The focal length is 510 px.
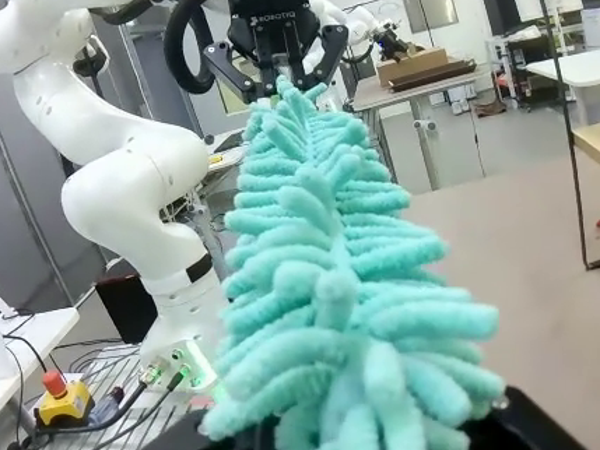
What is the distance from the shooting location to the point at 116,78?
5281mm

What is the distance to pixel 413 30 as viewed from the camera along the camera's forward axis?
614.7cm

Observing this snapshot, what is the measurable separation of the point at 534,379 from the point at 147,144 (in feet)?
1.984

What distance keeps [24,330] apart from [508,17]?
6920 mm

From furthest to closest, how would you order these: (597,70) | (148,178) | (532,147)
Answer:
1. (532,147)
2. (597,70)
3. (148,178)

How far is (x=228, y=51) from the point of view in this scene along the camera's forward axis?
1.414 feet

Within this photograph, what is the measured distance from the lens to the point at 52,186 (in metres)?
4.283

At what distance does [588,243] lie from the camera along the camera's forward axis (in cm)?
54.5

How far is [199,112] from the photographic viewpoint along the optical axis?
20.678 feet

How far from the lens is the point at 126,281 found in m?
2.256

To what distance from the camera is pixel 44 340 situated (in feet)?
2.985

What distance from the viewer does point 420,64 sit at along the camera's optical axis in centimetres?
226.5

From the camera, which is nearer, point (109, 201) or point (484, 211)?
point (109, 201)

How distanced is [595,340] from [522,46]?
5356 millimetres

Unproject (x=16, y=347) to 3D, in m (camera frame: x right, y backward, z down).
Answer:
(-0.559, -0.864, 0.243)

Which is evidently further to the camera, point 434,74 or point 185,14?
point 434,74

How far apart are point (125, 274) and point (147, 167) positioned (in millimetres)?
1770

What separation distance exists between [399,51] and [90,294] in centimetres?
346.9

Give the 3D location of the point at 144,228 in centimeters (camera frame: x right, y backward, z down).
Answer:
(-22.2, -69.7, 0.6)

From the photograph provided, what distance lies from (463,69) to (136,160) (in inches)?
67.99

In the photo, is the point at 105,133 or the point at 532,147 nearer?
the point at 105,133

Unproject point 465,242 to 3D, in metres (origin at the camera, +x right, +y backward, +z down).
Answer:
(0.227, -0.669, 0.025)

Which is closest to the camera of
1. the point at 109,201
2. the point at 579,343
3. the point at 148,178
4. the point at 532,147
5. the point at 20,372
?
the point at 579,343
